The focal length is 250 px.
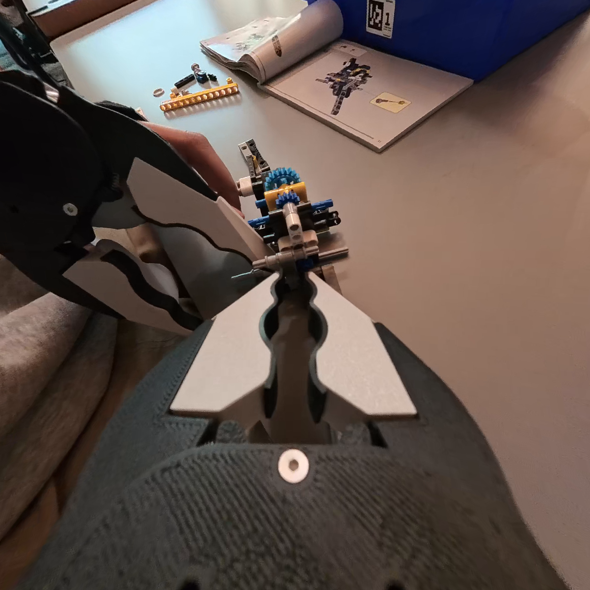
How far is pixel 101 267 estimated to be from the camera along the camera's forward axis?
0.139 m

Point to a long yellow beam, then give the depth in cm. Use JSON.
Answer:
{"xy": [199, 97], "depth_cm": 30.9}

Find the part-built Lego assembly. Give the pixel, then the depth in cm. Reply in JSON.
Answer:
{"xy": [287, 210], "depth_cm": 13.3}

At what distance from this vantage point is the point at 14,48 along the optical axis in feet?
2.386

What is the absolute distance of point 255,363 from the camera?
77mm

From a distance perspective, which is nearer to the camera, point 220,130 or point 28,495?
point 28,495

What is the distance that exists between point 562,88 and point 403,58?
0.156m

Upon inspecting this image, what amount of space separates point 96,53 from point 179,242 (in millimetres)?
533

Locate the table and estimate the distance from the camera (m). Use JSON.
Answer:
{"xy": [447, 255], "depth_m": 0.168}

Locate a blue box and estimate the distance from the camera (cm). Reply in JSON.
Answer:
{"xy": [478, 38], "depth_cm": 21.6}

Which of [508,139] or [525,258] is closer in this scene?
[525,258]

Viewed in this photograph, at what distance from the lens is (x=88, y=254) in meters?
0.143

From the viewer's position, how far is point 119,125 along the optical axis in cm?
11.2

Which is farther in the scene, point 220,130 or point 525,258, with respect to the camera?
point 220,130

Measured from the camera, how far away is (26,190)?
0.113m

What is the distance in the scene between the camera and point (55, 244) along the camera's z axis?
126 millimetres

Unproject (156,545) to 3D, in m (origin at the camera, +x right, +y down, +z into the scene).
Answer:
(-0.022, 0.041, 0.040)

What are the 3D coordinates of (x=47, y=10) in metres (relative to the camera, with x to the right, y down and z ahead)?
(-0.522, -0.601, 0.522)

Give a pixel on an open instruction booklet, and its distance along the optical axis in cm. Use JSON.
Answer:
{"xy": [351, 96], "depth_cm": 26.1}

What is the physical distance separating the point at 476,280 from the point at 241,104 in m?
0.315

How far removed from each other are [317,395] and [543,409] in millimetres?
130

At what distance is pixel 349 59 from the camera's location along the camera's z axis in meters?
0.294
